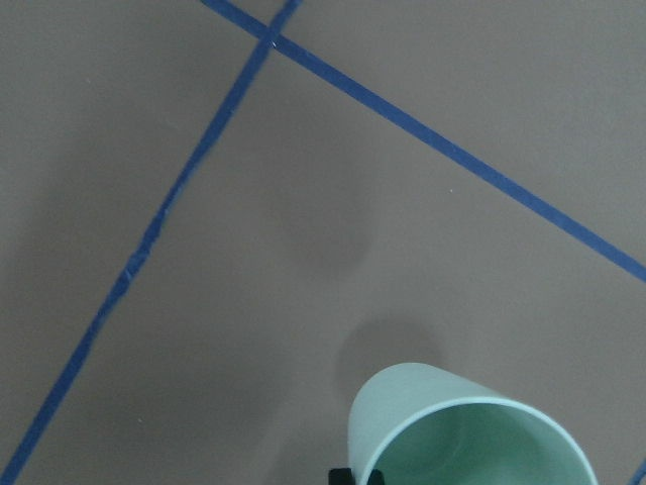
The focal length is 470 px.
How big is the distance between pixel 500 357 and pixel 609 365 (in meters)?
0.081

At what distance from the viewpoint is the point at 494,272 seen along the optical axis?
0.320 metres

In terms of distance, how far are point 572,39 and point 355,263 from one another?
20.4cm

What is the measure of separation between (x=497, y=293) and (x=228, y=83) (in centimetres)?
22.5

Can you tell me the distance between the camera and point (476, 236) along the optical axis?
1.037 feet

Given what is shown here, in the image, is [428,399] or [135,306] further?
[135,306]

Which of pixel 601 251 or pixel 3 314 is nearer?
pixel 3 314

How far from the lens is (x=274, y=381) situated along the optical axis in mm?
318

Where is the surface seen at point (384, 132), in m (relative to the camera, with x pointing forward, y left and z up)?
(0.304, -0.040, 0.072)

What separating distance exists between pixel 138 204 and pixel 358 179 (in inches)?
5.58

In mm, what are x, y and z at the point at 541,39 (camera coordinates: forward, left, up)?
(304, -142, 133)

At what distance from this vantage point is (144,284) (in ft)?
0.997

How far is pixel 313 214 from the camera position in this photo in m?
0.307

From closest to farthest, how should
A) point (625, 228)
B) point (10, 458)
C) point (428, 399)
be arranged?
point (428, 399) → point (10, 458) → point (625, 228)

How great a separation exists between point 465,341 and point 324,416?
0.111m

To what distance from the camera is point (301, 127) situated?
0.301m

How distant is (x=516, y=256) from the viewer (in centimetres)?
31.9

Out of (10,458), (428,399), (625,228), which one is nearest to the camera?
(428,399)

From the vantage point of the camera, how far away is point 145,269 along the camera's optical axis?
0.303 m

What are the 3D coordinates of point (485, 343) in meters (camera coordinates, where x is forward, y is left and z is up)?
(0.325, -0.112, -0.068)

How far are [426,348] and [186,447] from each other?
0.177m

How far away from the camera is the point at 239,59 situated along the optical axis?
292mm
